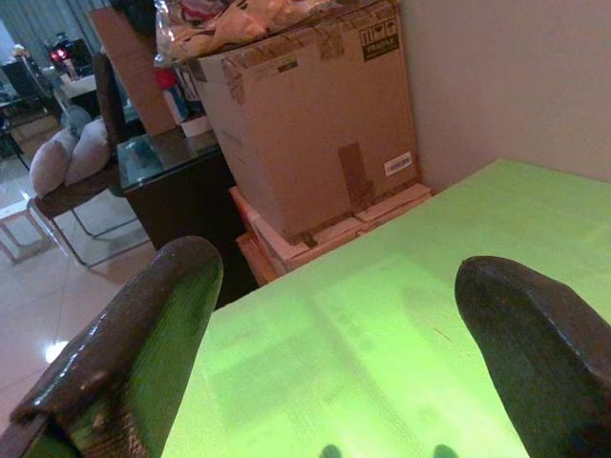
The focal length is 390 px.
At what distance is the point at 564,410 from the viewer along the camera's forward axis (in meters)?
0.07

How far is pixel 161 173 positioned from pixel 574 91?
2.646 ft

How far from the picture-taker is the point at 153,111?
1.19 m

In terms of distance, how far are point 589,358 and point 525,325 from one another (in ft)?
0.05

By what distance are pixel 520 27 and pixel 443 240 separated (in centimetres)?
29.1

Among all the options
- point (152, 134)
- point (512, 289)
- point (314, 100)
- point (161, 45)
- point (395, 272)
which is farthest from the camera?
point (152, 134)

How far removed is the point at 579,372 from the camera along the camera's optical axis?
62 millimetres

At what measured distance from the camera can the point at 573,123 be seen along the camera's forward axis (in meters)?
0.49

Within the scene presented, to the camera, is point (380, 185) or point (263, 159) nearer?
point (263, 159)

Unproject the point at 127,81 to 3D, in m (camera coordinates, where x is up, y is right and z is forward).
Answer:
(0.432, -0.529, 1.133)

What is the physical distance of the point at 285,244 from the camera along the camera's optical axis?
0.74 metres

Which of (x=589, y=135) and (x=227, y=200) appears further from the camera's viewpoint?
(x=227, y=200)

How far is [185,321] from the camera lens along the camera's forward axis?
0.264 feet

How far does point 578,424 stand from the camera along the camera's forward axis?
62 millimetres

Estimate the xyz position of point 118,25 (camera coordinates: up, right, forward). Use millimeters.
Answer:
(560, -520, 1063)

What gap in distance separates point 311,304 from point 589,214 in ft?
1.11

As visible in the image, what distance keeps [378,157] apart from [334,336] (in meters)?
0.43

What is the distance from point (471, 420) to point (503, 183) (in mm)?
373

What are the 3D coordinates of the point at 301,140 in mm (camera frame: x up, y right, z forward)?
(148, -12, 649)

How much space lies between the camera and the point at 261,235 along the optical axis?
82.0 cm

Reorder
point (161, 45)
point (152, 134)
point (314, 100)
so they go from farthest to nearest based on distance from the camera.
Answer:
point (152, 134)
point (161, 45)
point (314, 100)

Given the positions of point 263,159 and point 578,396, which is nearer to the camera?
point 578,396

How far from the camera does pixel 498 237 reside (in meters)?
0.46
